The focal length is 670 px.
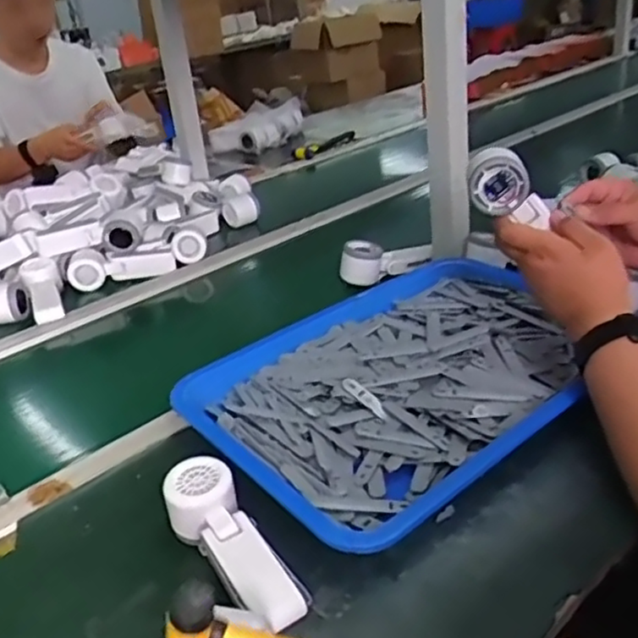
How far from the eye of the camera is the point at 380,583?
0.53 metres

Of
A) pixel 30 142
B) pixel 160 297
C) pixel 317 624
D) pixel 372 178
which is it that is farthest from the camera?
pixel 372 178

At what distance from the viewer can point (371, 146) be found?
1.79m

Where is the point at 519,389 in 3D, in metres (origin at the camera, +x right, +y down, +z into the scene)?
(0.209, 0.073, 0.701)

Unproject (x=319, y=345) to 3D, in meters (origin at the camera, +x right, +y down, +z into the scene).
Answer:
(0.000, 0.031, 0.795)

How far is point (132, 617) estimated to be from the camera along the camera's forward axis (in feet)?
1.72

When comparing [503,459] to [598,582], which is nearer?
[598,582]

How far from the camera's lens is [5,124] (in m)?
1.80

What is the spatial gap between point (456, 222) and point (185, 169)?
68.5 centimetres

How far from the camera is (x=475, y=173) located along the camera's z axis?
68.2 cm

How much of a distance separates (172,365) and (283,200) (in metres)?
0.66

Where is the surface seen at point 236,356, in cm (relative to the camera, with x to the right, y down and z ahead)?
(-9.5, 4.4, 78.0)

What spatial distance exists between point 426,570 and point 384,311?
388 millimetres

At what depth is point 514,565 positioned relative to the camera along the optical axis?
532mm

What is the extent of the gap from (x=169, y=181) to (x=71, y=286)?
0.40 m

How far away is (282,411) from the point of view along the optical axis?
2.289ft

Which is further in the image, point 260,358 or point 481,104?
point 481,104

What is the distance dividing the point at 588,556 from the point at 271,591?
0.830 feet

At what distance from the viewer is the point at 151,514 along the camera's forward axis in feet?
2.02

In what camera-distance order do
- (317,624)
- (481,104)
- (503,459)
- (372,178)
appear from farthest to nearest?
(481,104)
(372,178)
(503,459)
(317,624)

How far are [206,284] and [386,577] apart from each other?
2.361ft

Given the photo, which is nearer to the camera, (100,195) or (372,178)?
(100,195)

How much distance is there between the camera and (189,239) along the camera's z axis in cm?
113.0
